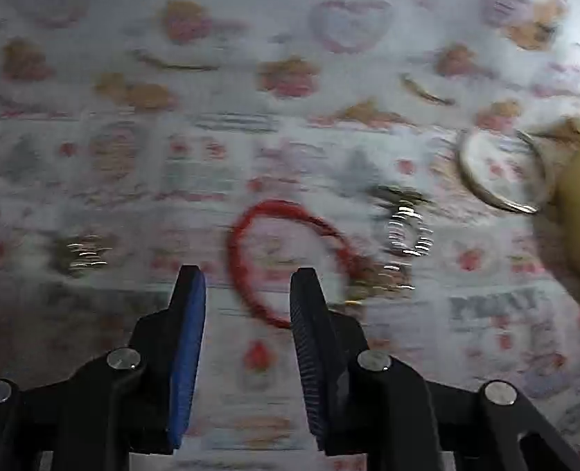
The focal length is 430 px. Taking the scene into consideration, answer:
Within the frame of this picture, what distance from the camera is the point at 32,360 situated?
0.142 meters

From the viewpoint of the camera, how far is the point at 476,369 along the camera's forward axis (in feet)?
0.569

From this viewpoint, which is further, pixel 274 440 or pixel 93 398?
pixel 274 440

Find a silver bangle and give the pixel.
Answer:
[506,204]

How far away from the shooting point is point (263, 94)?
20.3 cm

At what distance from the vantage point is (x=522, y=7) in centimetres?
15.4

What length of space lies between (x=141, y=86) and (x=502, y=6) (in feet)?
0.579

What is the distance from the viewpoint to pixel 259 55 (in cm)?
17.8

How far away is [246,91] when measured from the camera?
200mm

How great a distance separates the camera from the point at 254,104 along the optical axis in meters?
0.208

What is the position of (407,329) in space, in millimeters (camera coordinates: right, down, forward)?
(51, 42, 178)

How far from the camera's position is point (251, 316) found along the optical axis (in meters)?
0.167

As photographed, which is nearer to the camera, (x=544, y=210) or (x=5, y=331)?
(x=5, y=331)

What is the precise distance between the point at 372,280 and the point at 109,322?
0.365ft

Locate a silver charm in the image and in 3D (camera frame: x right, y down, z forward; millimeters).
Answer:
(409, 234), at (57, 1, 198)

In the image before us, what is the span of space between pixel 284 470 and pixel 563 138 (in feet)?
0.863

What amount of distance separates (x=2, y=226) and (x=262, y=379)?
5.25 inches

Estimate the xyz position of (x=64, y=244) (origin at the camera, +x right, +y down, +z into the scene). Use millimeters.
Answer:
(-96, 6, 165)

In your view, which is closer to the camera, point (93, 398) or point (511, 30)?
point (93, 398)

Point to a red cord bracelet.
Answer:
(280,204)
